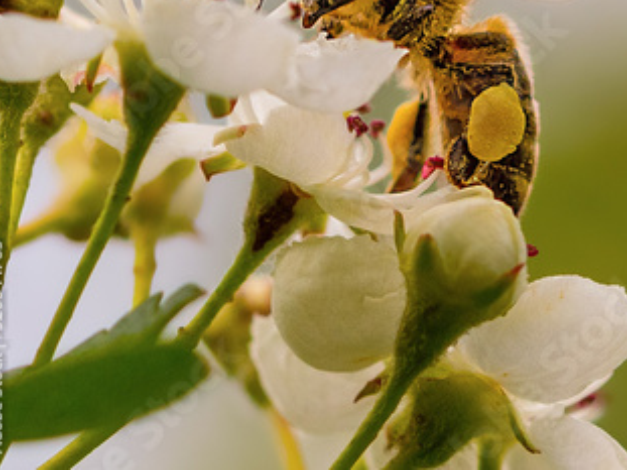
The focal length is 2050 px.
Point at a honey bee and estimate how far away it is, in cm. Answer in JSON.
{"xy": [440, 41], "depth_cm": 8.4}
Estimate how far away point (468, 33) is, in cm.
8.5
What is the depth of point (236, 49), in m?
0.066
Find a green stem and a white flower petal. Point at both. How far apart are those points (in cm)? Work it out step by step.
Green stem: at (138, 140), depth ≈ 6.9 cm
White flower petal: at (388, 204), depth ≈ 7.0 cm
Gap in the image plane ≈ 0.9 cm
Depth gap = 7.0 − 6.9 = 0.1 cm
Straight-line distance = √(gap in the image plane² + depth gap²) = √(0.9² + 0.1²) = 0.9 cm
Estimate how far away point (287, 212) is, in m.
0.073
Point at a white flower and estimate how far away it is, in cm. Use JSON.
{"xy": [325, 162], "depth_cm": 7.1}
